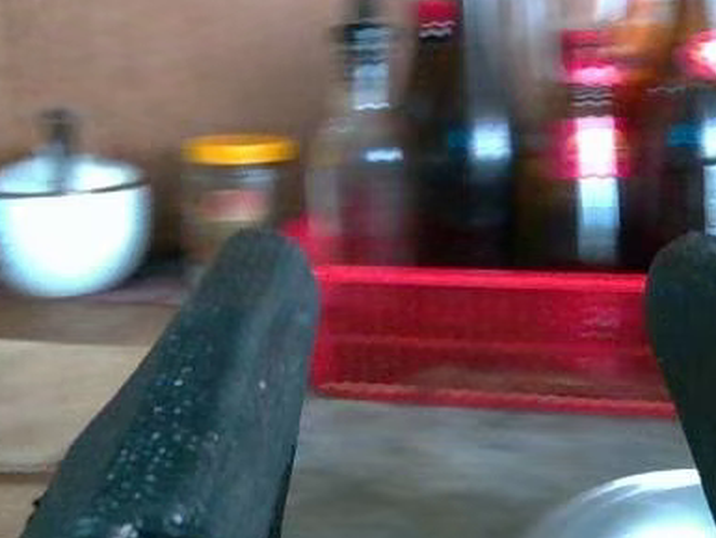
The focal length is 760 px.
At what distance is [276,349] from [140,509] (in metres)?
0.025

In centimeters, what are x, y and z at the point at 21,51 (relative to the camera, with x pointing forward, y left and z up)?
(64.4, 28.2, 18.3)

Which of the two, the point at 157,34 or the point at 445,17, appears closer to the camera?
the point at 445,17

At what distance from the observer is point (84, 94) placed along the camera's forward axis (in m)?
0.642

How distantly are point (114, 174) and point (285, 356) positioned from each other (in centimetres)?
54.0

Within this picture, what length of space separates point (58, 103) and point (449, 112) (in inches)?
15.22

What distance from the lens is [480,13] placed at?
1.323 feet

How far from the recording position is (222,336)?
2.93 inches

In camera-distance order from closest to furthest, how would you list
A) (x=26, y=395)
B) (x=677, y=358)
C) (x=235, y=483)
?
(x=235, y=483)
(x=677, y=358)
(x=26, y=395)

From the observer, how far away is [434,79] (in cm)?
42.6

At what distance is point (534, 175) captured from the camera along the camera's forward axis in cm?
40.6

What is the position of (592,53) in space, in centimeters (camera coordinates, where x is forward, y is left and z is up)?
(40.3, -12.9, 11.9)

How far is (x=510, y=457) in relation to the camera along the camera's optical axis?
0.363 m

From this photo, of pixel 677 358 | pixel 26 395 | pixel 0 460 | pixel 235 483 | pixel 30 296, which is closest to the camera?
pixel 235 483

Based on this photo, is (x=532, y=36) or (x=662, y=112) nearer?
(x=662, y=112)

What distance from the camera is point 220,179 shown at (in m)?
0.540

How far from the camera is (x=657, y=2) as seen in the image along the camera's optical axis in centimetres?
41.5

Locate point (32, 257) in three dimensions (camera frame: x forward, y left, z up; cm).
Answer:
(56.5, 23.3, 0.9)

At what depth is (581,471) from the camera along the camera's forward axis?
0.348 m

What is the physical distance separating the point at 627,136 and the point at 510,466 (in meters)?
0.179

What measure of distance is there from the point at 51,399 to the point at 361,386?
16.0cm

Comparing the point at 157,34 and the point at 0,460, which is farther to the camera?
the point at 157,34
